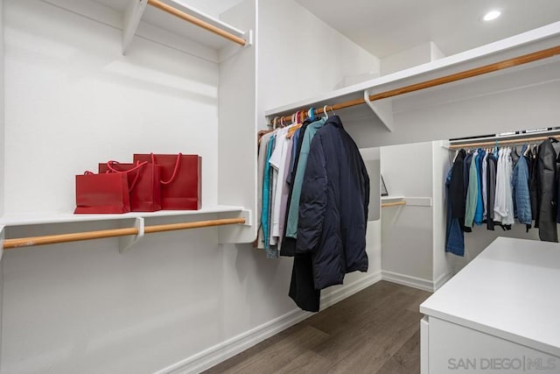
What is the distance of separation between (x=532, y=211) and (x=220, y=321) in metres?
2.35

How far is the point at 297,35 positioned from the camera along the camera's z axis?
2311 millimetres

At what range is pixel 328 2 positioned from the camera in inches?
89.8

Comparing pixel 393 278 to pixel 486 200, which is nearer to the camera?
pixel 486 200

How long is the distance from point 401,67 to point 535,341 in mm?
3079

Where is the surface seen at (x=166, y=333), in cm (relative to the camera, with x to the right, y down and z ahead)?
(-64, 82, 155)

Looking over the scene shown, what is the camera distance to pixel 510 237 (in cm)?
216

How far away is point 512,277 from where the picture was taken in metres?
1.15

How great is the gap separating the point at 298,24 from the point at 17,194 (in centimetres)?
221

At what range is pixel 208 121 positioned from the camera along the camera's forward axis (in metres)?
1.75

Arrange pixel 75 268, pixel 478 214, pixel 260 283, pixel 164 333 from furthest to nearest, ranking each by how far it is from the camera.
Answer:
pixel 478 214 > pixel 260 283 > pixel 164 333 > pixel 75 268

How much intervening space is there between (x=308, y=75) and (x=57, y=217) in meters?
2.08

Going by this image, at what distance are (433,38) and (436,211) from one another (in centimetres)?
176

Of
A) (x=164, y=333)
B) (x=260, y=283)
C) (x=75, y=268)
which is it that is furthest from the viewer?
(x=260, y=283)

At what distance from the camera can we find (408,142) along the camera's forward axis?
5.85ft

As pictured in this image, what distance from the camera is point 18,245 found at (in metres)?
0.92

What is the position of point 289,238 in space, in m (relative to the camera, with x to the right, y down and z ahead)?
(0.05, 0.29, 1.57)

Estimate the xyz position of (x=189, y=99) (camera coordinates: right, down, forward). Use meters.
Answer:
(-0.55, -0.53, 1.66)

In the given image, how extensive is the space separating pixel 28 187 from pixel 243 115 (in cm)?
105

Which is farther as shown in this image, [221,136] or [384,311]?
[384,311]

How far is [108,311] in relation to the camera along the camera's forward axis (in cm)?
135

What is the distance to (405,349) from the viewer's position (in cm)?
188

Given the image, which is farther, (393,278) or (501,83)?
(393,278)
